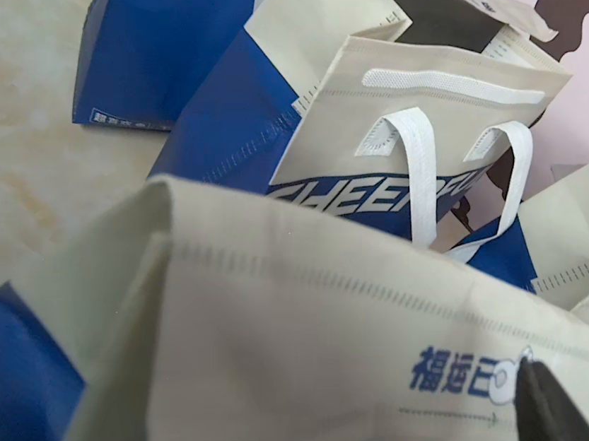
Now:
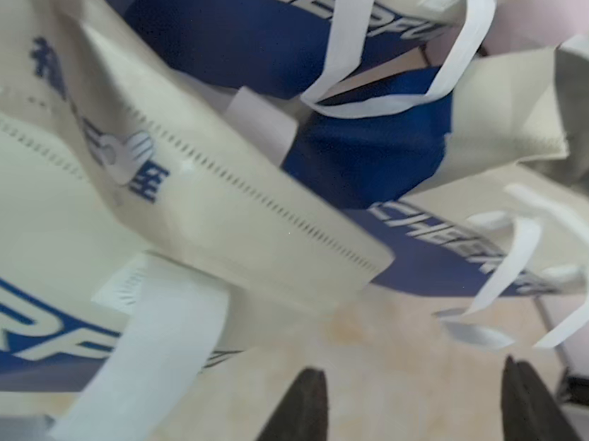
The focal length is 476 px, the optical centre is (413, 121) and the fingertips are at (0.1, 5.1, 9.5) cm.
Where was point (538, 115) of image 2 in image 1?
out of view
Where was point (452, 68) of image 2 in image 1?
[511, 203]
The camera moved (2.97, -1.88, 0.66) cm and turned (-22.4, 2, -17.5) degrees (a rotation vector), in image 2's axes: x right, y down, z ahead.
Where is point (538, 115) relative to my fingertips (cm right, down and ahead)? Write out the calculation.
Match in image 1: out of view, so can't triangulate
Depth by eye ≈ 27.9 cm
Right of the camera = (x - centre x) * depth / focal length = (538 - 413) * 27.9 / 476 = 7.3 cm
Down from the camera = (y - centre y) * depth / focal length = (115 - 121) * 27.9 / 476 = -0.4 cm
From the fingertips = (right, down, depth) - fingertips = (7.3, -0.4, 27.9) - (0.1, 5.1, 9.5) = (7.2, -5.5, 18.4) cm
Would the fingertips close on that exact spot? no
